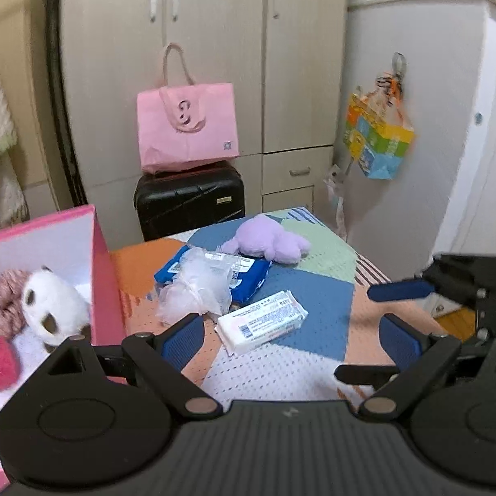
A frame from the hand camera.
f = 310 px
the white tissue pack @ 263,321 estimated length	9.0 centimeters.
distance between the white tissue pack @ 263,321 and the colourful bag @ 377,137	75.4 centimeters.
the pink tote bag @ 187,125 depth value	85.4 centimeters.
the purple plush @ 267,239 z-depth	39.7 centimeters.
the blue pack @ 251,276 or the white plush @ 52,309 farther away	The blue pack.
